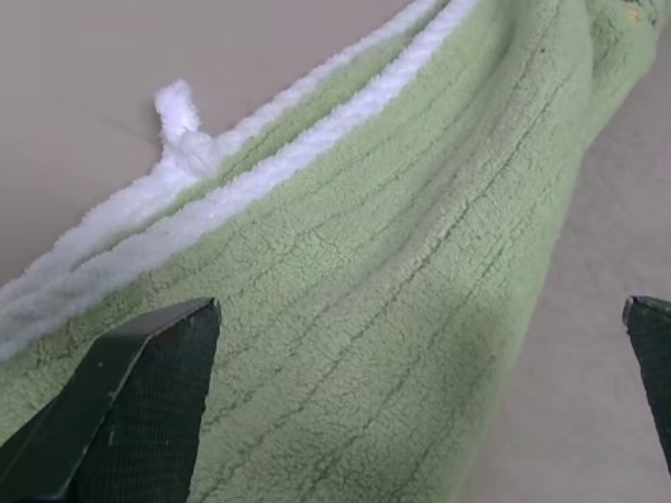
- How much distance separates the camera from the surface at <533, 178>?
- 15.5 cm.
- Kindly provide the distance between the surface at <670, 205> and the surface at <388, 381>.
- 14.8 cm.
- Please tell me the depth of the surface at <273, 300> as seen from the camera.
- 13.2 cm.
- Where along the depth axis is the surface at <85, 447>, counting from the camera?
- 6.0 cm.
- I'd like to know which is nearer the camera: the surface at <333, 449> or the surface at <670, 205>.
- The surface at <333, 449>.
